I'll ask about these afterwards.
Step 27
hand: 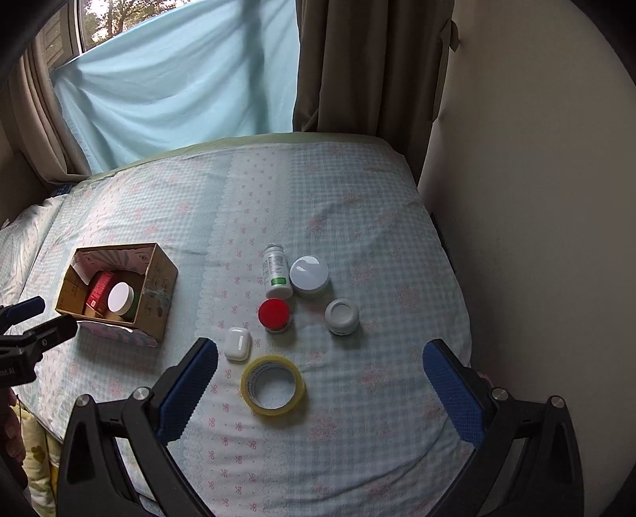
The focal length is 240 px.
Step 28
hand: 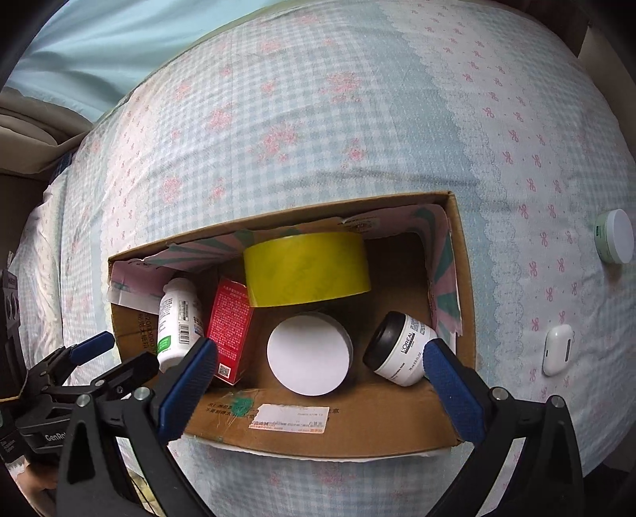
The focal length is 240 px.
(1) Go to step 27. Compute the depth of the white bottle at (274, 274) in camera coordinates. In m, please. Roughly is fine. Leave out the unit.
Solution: 0.41
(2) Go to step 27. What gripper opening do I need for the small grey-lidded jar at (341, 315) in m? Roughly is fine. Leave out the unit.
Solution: 0.05
